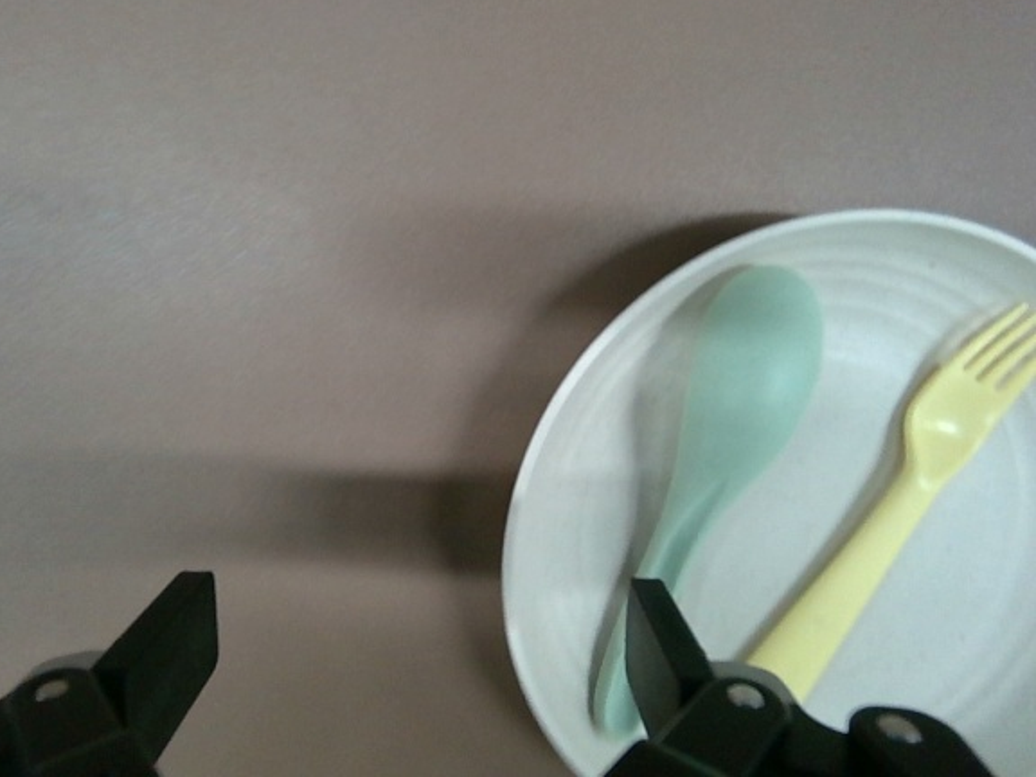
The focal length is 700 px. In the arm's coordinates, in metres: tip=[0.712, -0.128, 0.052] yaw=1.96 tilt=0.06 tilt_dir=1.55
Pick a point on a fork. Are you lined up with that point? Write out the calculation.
Fork: at (957, 407)
Where the gripper would land: (423, 532)
Gap right in the picture ≈ 0.166 m
Gap up in the picture ≈ 0.036 m
Picture right, in the arm's axes = (cos(yaw), sin(yaw)) = (cos(1.96), sin(1.96)) = (-0.379, 0.925)
Picture up, in the arm's axes = (-sin(yaw), cos(yaw)) = (-0.925, -0.379)
Move = gap right · picture right + gap up · picture up = 0.166 · (-0.379, 0.925) + 0.036 · (-0.925, -0.379) = (-0.096, 0.140) m
Target = tip + move = (0.712, -0.128) + (-0.096, 0.140) = (0.616, 0.012) m
Length of the move = √((-0.096)² + 0.140²) = 0.170 m
Lined up (within 0.02 m)? 0.170 ≥ 0.02, so no
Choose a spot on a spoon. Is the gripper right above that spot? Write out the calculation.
Spoon: at (761, 328)
Where the gripper would land: (423, 532)
Gap right in the picture ≈ 0.095 m
Gap up in the picture ≈ 0.064 m
Picture right, in the arm's axes = (cos(yaw), sin(yaw)) = (cos(1.96), sin(1.96)) = (-0.379, 0.925)
Picture up, in the arm's axes = (-sin(yaw), cos(yaw)) = (-0.925, -0.379)
Move = gap right · picture right + gap up · picture up = 0.095 · (-0.379, 0.925) + 0.064 · (-0.925, -0.379) = (-0.095, 0.064) m
Target = tip + move = (0.712, -0.128) + (-0.095, 0.064) = (0.617, -0.064) m
Length of the move = √((-0.095)² + 0.064²) = 0.115 m
Lined up (within 0.02 m)? 0.115 ≥ 0.02, so no
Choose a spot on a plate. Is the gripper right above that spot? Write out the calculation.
Plate: at (905, 281)
Where the gripper would land: (423, 532)
Gap right in the picture ≈ 0.149 m
Gap up in the picture ≈ 0.075 m
Picture right, in the arm's axes = (cos(yaw), sin(yaw)) = (cos(1.96), sin(1.96)) = (-0.379, 0.925)
Picture up, in the arm's axes = (-sin(yaw), cos(yaw)) = (-0.925, -0.379)
Move = gap right · picture right + gap up · picture up = 0.149 · (-0.379, 0.925) + 0.075 · (-0.925, -0.379) = (-0.126, 0.109) m
Target = tip + move = (0.712, -0.128) + (-0.126, 0.109) = (0.586, -0.019) m
Length of the move = √((-0.126)² + 0.109²) = 0.167 m
Lined up (within 0.02 m)? 0.167 ≥ 0.02, so no
